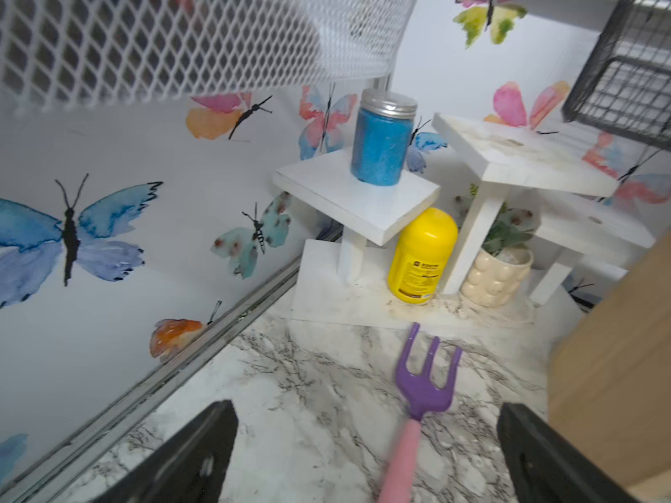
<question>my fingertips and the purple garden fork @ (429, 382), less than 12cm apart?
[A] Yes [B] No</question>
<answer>B</answer>
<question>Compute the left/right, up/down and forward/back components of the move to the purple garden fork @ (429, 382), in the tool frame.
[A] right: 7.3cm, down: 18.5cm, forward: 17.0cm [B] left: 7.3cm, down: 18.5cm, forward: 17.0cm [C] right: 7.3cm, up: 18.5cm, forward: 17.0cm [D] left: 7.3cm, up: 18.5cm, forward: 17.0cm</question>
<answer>A</answer>
